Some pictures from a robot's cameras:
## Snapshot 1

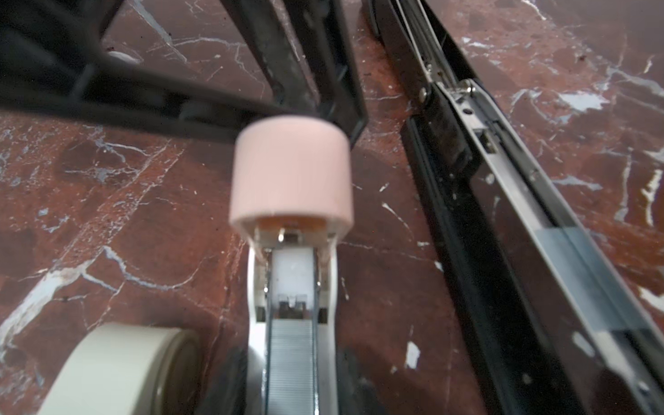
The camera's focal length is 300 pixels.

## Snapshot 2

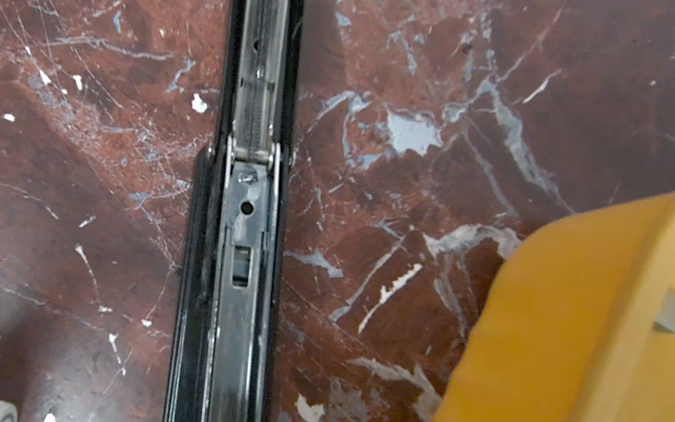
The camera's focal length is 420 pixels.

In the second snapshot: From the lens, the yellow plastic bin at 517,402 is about 12.3 cm away.
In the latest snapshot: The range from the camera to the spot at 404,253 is 16.4 cm.
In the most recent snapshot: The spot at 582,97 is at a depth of 19.5 cm.
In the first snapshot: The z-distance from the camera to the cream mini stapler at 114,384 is 6.8 cm.
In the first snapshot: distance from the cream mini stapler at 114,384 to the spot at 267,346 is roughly 3.7 cm
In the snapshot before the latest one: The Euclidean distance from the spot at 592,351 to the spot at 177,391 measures 10.4 cm.
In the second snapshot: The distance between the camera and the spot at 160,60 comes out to 14.1 cm.
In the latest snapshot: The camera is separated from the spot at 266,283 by 11.8 cm.
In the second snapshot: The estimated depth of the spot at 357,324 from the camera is 15.6 cm.
